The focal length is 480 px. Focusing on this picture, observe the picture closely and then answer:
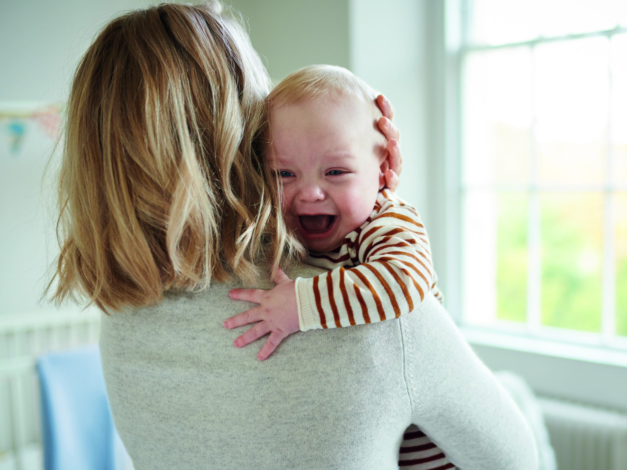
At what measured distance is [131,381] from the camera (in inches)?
24.8

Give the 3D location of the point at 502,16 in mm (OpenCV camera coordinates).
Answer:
(927, -1072, 2380)

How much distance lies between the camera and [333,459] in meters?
0.56

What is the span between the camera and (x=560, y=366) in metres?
2.17

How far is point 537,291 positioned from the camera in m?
2.38

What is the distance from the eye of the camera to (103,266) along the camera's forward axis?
61cm

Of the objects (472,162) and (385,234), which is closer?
(385,234)

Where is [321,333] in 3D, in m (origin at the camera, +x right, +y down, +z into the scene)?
(0.01, 0.12, 0.57)

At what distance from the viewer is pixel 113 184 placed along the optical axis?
579 millimetres

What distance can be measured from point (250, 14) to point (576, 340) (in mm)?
2486

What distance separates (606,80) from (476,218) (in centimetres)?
85

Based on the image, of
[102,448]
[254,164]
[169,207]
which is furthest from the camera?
[102,448]

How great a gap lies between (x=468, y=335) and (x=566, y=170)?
3691 millimetres

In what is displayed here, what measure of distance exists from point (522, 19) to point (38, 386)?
2627mm

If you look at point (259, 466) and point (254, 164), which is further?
point (254, 164)

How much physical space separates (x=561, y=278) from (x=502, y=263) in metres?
0.99

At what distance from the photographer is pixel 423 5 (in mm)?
2470

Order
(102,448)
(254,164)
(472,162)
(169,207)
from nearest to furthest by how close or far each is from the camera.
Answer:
(169,207), (254,164), (102,448), (472,162)

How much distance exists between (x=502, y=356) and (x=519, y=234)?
4.69 meters

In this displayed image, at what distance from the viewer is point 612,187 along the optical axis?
2125mm

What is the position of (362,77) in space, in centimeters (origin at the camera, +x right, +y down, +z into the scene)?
(23, -73, 225)

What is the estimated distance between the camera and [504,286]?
21.4ft

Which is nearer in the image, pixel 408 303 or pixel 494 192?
pixel 408 303
